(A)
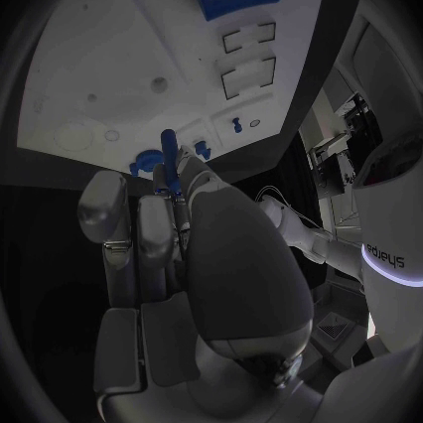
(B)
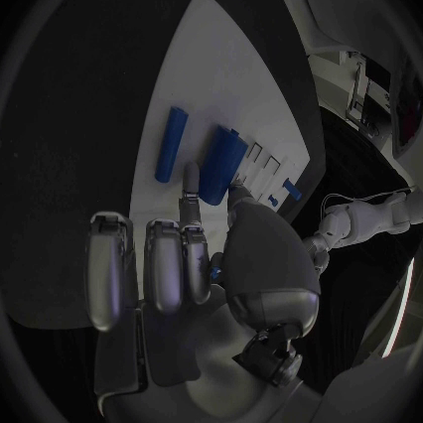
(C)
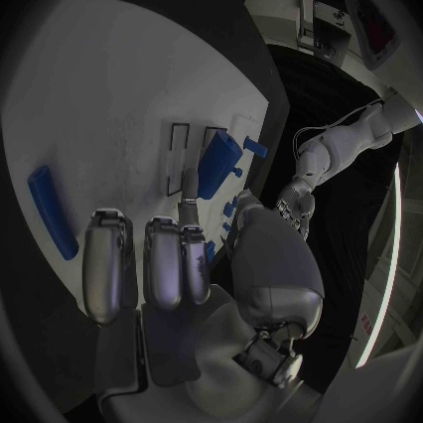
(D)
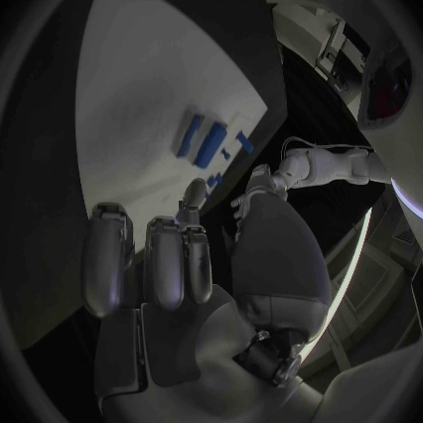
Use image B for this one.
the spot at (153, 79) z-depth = 70 mm.
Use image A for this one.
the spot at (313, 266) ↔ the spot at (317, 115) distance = 1249 mm.
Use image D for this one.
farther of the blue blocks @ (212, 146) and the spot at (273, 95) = The spot at (273, 95).
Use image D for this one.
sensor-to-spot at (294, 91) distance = 931 mm.
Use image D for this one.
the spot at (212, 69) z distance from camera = 116 mm.
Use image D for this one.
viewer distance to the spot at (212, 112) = 172 mm.
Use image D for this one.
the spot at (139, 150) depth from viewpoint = 124 mm.
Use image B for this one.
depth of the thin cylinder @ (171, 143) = 90 mm.
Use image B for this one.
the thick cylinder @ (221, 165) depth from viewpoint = 115 mm.
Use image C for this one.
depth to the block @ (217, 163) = 133 mm.
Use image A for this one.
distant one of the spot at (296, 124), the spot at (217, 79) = The spot at (296, 124).
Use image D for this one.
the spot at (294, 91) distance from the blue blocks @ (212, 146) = 1361 mm.
